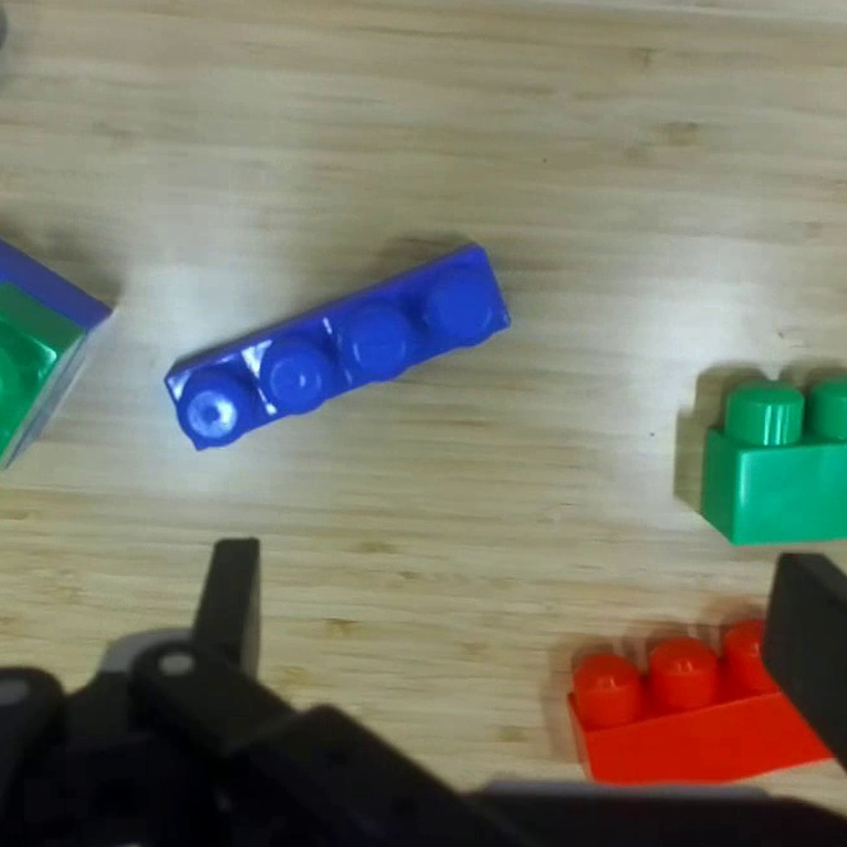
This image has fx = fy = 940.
**Question:** To help someone find the blue studded brick located at (340,339), should I tell them to look left of the red brick located at (686,741) in the image?
**Answer:** Yes

**Question:** Which half of the photo would you search to find the red brick located at (686,741), right or left?
**Answer:** Right

